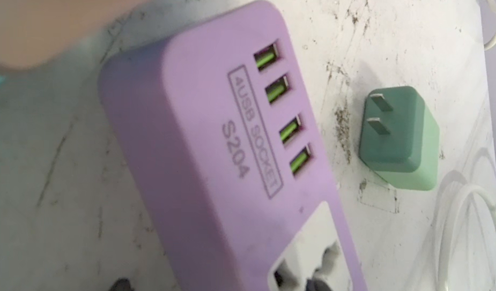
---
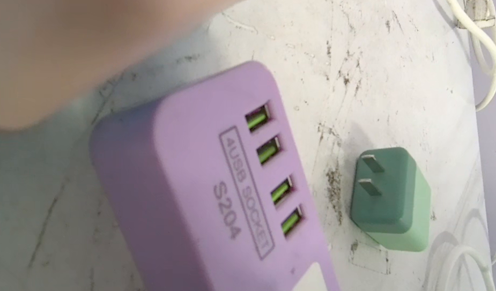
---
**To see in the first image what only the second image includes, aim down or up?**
Up.

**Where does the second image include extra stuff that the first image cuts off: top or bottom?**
Top.

